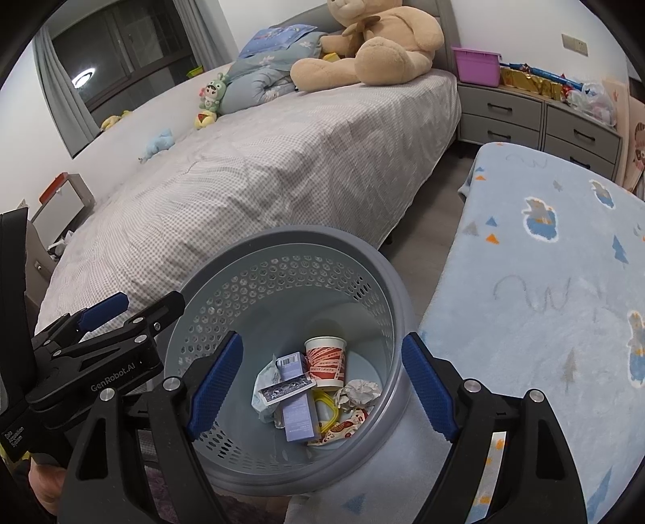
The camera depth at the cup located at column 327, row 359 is 37.2 centimetres.
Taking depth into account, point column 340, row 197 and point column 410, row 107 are 42.6 centimetres apart.
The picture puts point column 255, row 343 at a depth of 36.2 centimetres.
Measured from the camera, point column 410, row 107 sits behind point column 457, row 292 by 40.2 centimetres.
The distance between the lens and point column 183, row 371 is 23.6 centimetres.
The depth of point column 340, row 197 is 49.1 centimetres.
